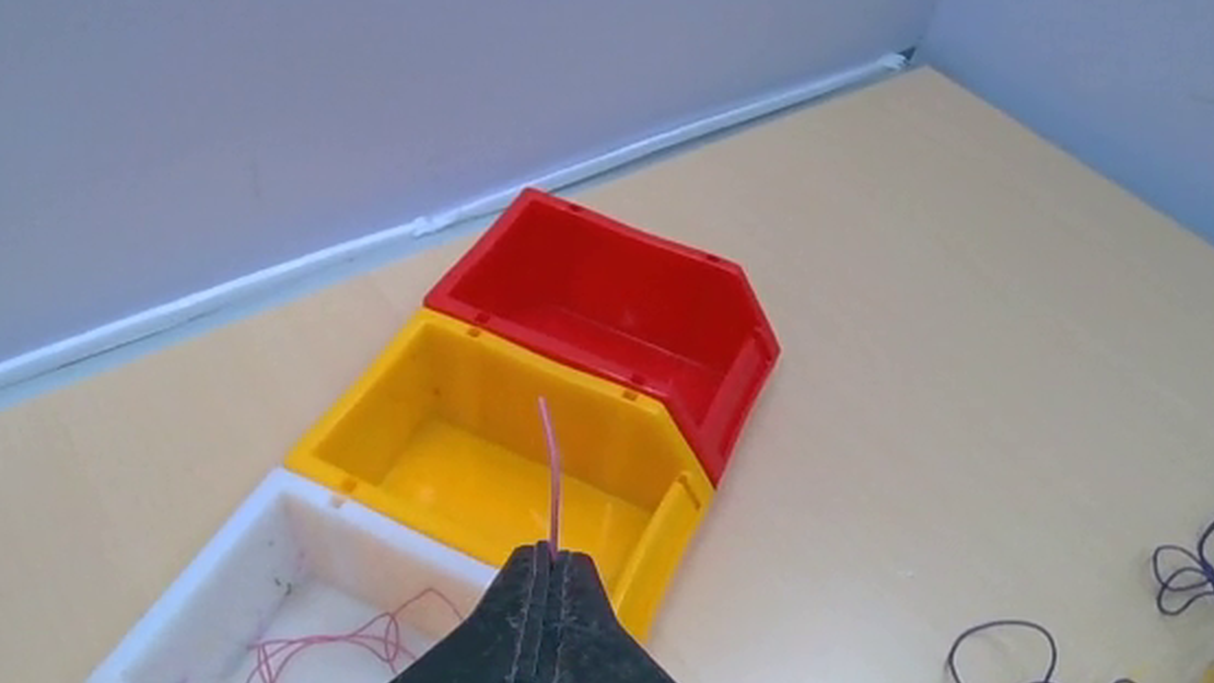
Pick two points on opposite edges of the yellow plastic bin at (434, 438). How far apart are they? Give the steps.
True size ~ 18.0 cm
Opposite edges: (360, 379), (688, 539)
Size in the image = sqrt((688 - 360)**2 + (539 - 379)**2) = 365 px
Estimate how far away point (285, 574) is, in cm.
41.0
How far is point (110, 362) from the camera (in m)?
0.52
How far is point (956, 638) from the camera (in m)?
0.45
